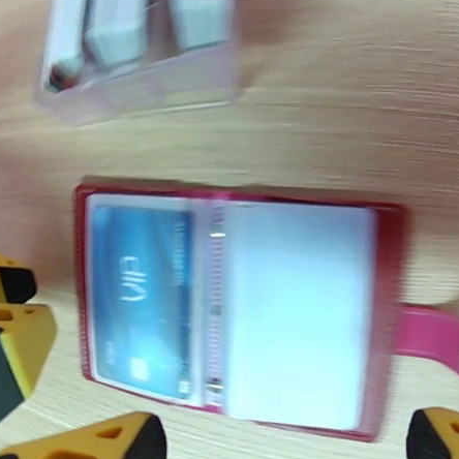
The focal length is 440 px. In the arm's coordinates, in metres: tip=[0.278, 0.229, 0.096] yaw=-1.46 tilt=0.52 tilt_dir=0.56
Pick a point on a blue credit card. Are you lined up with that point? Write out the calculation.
Blue credit card: pixel (142, 245)
Going straight down, the gripper lands at: (336, 335)
Gap right in the picture ≈ -0.084 m
Gap up in the picture ≈ 0.037 m
Picture right, in the arm's axes = (cos(yaw), sin(yaw)) = (cos(-1.46), sin(-1.46)) = (0.111, -0.994)
Picture up, in the arm's axes = (-sin(yaw), cos(yaw)) = (0.994, 0.111)
Move = gap right × picture right + gap up × picture up = -0.084 × (0.111, -0.994) + 0.037 × (0.994, 0.111) = (0.027, 0.088) m
Goal = tip + move = (0.278, 0.229) + (0.027, 0.088) = (0.305, 0.317) m
Distance to move = √(0.027² + 0.088²) = 0.092 m
Lined up (within 0.02 m)? 0.092 ≥ 0.02, so no
